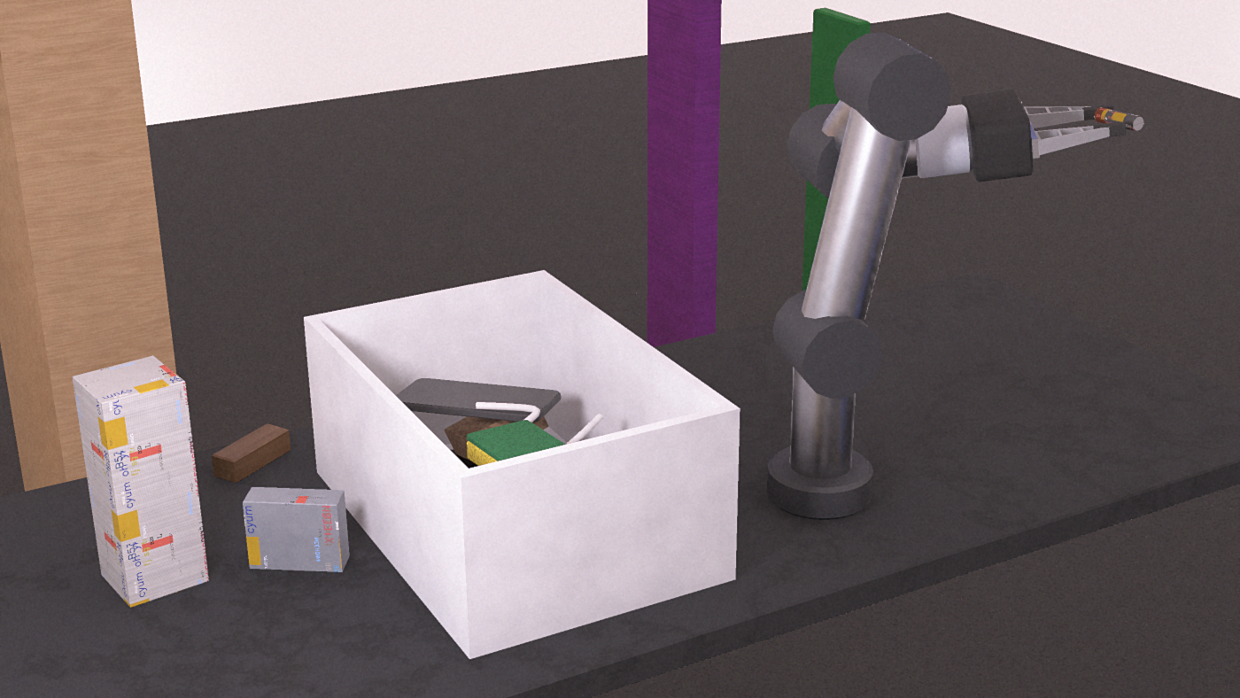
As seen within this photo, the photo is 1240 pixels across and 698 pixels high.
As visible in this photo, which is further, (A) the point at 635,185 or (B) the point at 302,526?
(A) the point at 635,185

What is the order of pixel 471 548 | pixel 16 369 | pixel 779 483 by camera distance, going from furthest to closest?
pixel 16 369 → pixel 779 483 → pixel 471 548

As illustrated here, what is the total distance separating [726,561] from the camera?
1.509 metres

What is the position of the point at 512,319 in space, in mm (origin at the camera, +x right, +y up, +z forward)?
(-111, 31, 1749)

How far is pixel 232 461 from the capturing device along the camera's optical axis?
5.527ft

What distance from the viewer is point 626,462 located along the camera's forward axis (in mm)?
1415

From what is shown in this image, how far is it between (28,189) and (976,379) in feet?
4.915

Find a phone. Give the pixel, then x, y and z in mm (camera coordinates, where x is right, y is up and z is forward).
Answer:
[473,393], at (-143, -44, 1656)

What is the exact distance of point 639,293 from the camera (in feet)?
14.830

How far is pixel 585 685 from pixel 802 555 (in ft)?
0.877

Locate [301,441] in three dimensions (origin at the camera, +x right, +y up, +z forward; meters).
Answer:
(-0.334, -0.097, 1.779)

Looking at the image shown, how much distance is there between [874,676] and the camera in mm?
2898

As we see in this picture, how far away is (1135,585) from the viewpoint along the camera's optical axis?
3163mm

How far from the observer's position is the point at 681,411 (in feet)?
5.005

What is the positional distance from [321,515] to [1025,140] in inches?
28.32

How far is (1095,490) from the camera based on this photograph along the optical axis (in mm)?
1672

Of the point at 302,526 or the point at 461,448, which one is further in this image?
the point at 461,448

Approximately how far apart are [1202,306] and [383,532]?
3360mm

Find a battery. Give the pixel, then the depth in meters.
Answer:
(1119, 117), 1.572 meters
